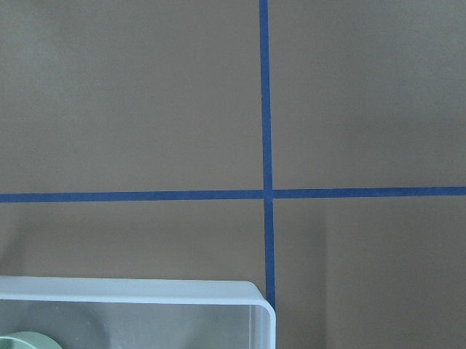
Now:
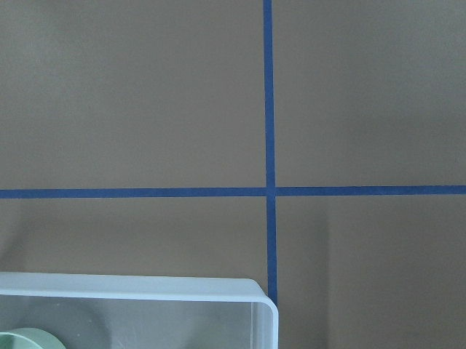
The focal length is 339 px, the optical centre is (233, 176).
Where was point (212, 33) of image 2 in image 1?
[208, 37]
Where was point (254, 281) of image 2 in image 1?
[252, 283]
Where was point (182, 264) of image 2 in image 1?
[180, 267]
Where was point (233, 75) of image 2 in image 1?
[230, 79]
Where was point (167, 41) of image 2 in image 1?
[164, 45]
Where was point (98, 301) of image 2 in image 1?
[97, 304]
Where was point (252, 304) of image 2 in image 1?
[250, 307]
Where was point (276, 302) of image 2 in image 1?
[274, 305]
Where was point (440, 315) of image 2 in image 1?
[437, 316]
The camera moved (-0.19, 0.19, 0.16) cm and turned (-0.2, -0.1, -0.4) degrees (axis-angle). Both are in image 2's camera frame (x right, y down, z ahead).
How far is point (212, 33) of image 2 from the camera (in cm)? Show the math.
Same point in image 1: (208, 37)
Lens distortion: small
Without the rotation = (208, 37) rotated by (0.2, 0.1, 0.4) degrees = (210, 35)
Parallax in x = 210 - 212 = -2 px, too small to triangulate
Depth ≈ 38.5 cm
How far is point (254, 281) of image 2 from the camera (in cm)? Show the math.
Same point in image 1: (252, 283)
Lens distortion: small
Without the rotation = (252, 283) rotated by (0.2, 0.1, 0.4) degrees = (252, 282)
Parallax in x = 252 - 254 = -2 px, too small to triangulate
Depth ≈ 36.2 cm
